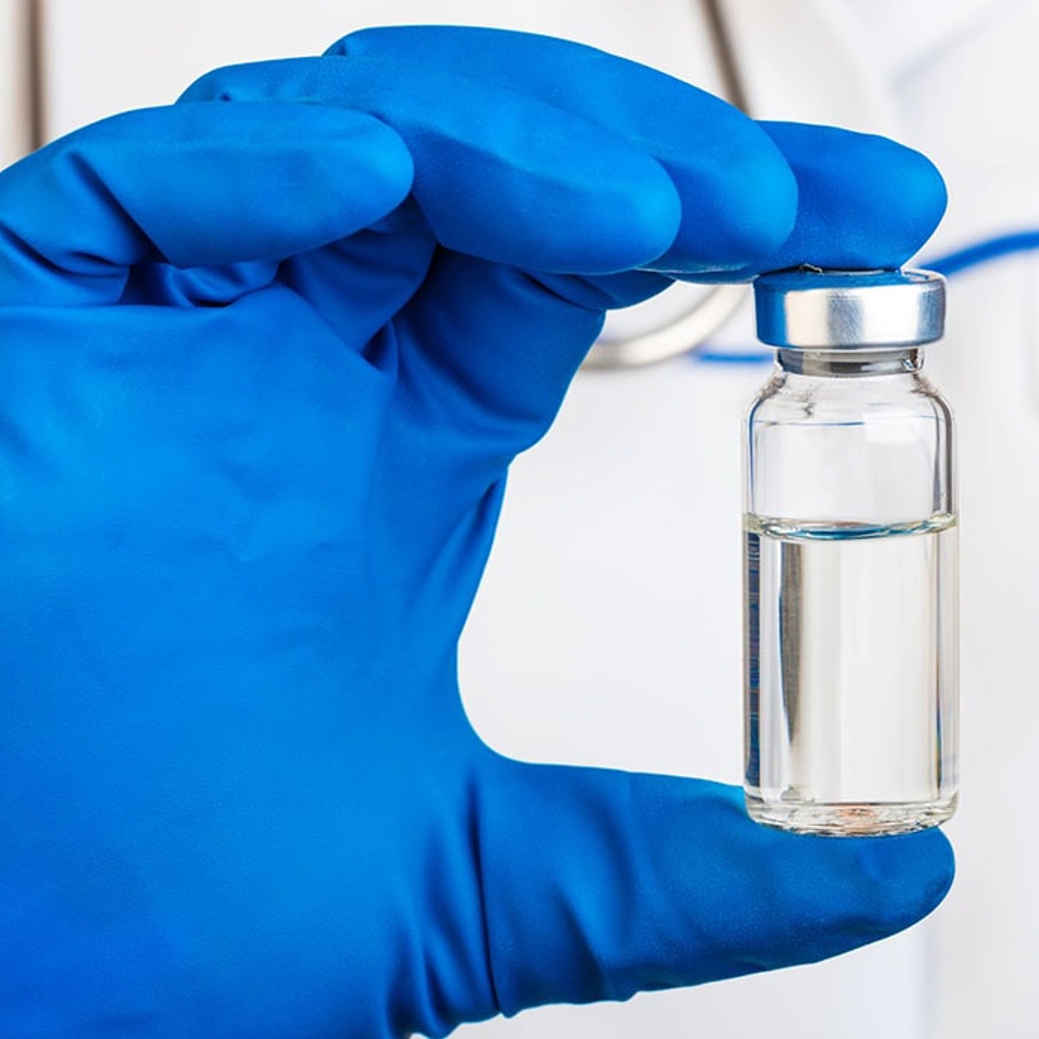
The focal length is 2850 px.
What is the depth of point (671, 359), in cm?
38.8
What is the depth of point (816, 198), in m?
0.332
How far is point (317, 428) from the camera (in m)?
0.326
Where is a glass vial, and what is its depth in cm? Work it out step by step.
Location: (852, 562)
Edges: (846, 277), (852, 832)
Size in pixels = √((852 − 846)² + (832 − 277)²) = 555 px
True size ≈ 7.0 cm
Distance = focal length × true size / size in pixels = 2850 × 7.0 / 555 = 35.9 cm
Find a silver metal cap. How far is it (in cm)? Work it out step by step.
Location: (847, 308)
Edges: (755, 310), (942, 307)
Size in pixels = √((942 − 755)² + (310 − 307)²) = 187 px
True size ≈ 2.1 cm
Distance = focal length × true size / size in pixels = 2850 × 2.1 / 187 = 32.0 cm
